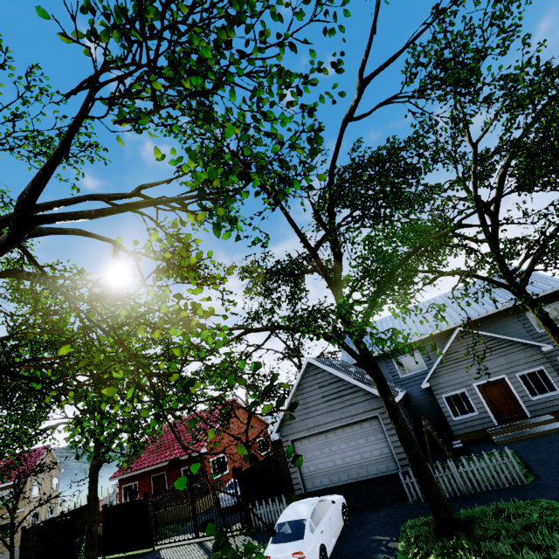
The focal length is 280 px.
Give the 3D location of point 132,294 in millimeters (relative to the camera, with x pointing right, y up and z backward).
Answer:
(-2143, -223, -4070)

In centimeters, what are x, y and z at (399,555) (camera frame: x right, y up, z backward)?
(336, -774, -783)

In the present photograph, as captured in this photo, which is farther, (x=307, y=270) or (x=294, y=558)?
(x=307, y=270)

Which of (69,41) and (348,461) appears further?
(348,461)

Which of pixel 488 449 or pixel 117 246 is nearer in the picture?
pixel 117 246

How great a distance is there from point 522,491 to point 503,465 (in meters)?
0.84

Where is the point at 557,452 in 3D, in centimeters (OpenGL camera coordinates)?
(1083, -672, -1088)

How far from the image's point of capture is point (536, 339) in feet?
58.5

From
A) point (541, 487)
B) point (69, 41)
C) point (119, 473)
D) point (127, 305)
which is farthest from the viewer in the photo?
point (119, 473)

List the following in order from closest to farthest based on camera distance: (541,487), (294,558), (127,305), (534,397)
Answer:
(127,305)
(294,558)
(541,487)
(534,397)

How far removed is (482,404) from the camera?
15875 millimetres

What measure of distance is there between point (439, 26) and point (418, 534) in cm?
1435

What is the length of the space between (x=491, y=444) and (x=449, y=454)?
3.76 m

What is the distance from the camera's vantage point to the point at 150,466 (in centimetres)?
2283

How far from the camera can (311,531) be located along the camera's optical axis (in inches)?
346

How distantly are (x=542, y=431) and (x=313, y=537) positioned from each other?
12.2 meters

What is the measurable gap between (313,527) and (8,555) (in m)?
29.8

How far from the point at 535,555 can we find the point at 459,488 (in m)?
4.05

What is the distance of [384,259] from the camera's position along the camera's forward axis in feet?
36.6

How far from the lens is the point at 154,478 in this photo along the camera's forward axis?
76.0 ft

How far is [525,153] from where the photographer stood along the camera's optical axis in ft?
32.5

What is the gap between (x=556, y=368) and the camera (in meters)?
17.0

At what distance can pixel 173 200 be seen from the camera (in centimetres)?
312
